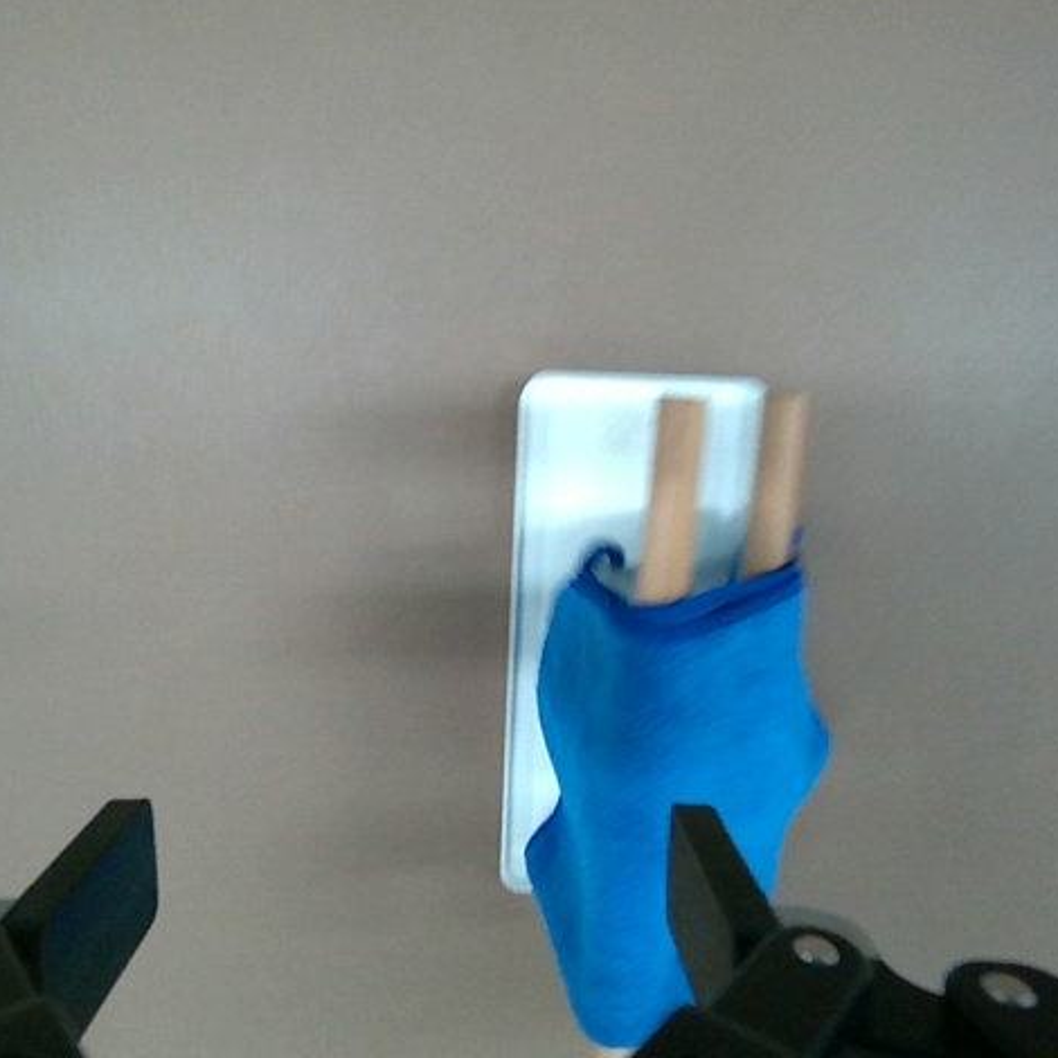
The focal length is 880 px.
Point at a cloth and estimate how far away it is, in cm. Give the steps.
Position in the image: (671, 703)
Opposite edges: (560, 793), (796, 809)
Size in the image = √((796 - 560)² + (809 - 793)²) = 237 px
Real size ≈ 7.8 cm
Distance from the camera = focal length · real size / size in the image = 880 · 7.8 / 237 = 29.0 cm
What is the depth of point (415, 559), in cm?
38.9
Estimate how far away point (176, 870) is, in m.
0.41
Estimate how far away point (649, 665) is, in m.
0.27
